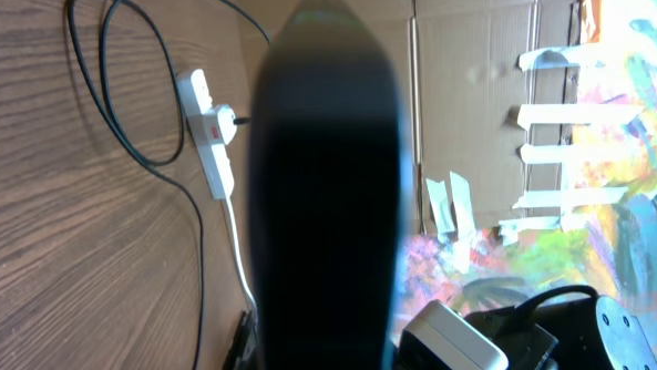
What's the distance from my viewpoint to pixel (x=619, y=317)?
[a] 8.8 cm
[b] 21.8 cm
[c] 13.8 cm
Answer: b
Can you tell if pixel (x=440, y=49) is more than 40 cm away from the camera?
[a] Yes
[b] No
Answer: a
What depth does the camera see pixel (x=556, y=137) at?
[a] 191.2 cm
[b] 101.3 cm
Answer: b
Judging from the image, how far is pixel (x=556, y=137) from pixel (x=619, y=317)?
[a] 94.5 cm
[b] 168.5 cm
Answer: a
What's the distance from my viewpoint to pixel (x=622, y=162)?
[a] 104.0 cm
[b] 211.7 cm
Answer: a
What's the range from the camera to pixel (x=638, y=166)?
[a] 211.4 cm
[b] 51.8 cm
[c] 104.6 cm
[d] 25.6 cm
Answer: c
